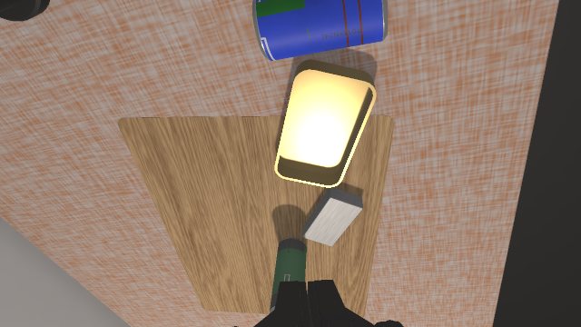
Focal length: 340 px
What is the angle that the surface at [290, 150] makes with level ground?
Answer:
approx. 0°
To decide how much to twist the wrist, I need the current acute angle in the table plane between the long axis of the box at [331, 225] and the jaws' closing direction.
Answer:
approx. 69°
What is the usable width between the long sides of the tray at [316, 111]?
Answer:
approx. 9.0 centimeters
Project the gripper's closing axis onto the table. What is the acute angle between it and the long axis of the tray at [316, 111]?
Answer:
approx. 79°
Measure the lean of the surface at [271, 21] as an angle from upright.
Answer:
approx. 66°
